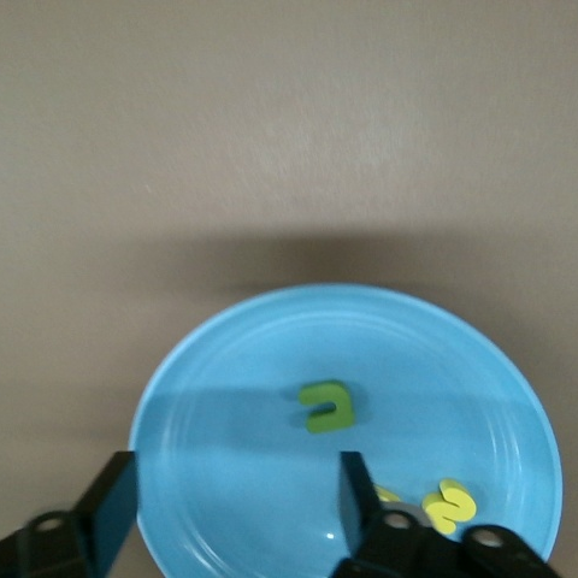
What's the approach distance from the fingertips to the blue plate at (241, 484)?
Approx. 0.067 m
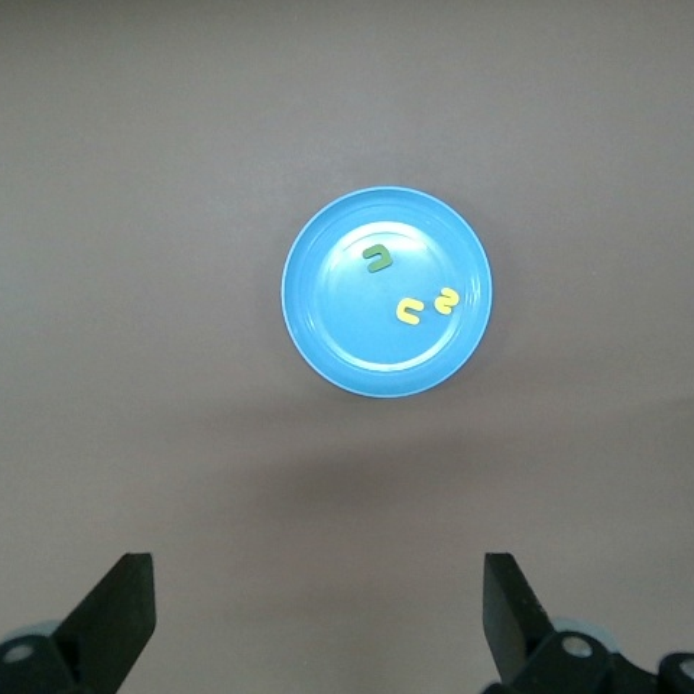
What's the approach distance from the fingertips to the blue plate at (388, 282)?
Approx. 0.386 m
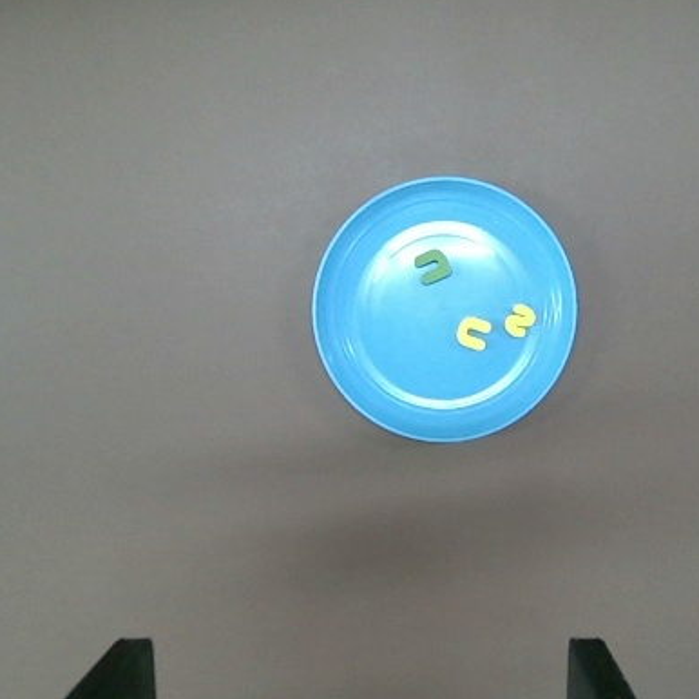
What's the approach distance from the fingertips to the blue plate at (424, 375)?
Approx. 0.387 m
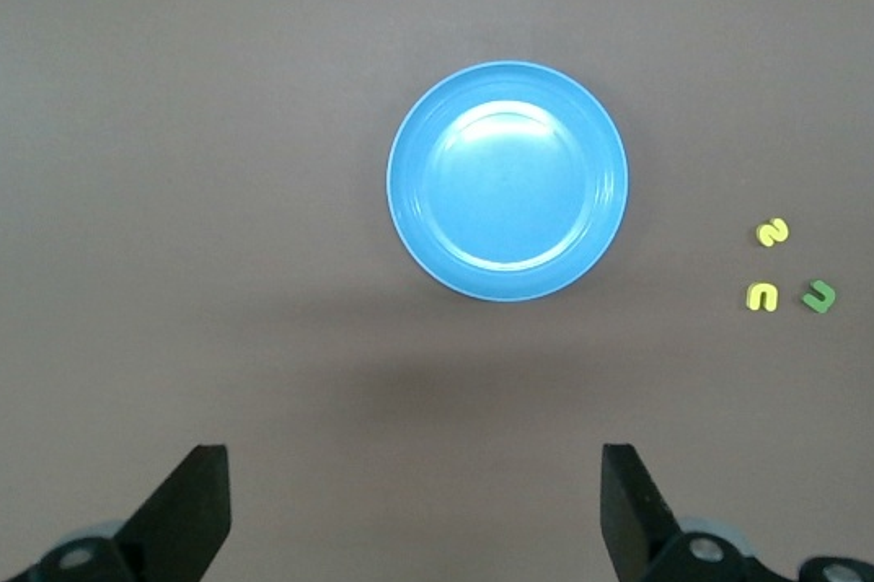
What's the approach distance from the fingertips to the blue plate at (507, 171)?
Approx. 0.377 m
